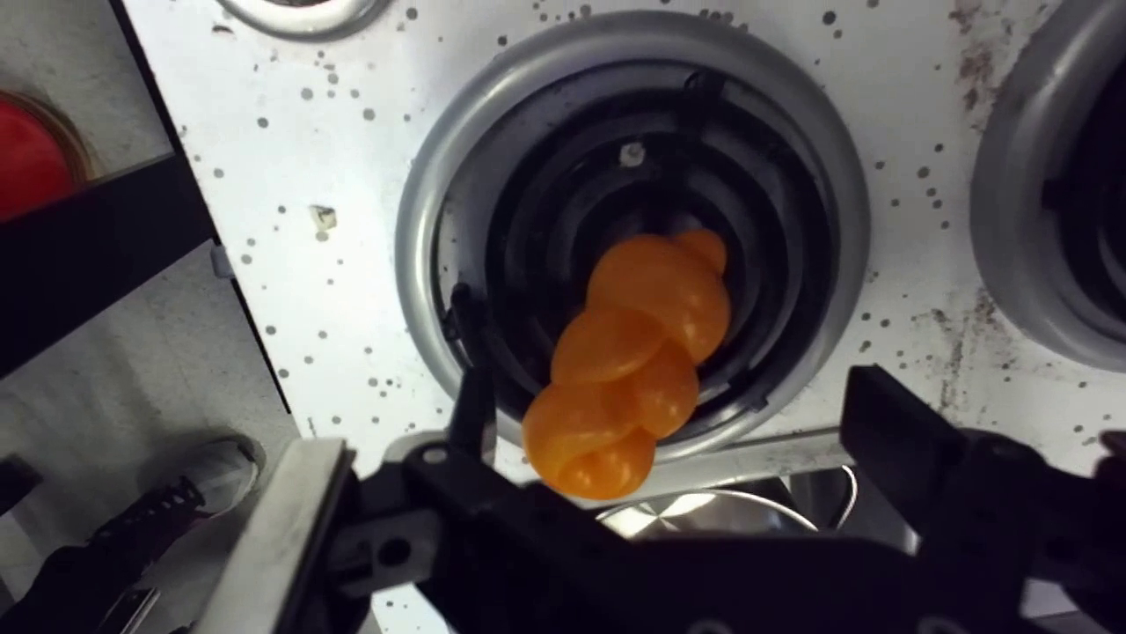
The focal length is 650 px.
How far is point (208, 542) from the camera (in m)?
0.941
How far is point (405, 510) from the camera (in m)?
0.112
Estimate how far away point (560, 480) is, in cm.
17.0
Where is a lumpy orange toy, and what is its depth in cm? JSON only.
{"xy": [616, 403], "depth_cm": 16.3}
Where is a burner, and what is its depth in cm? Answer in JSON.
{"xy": [666, 142], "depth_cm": 16.8}
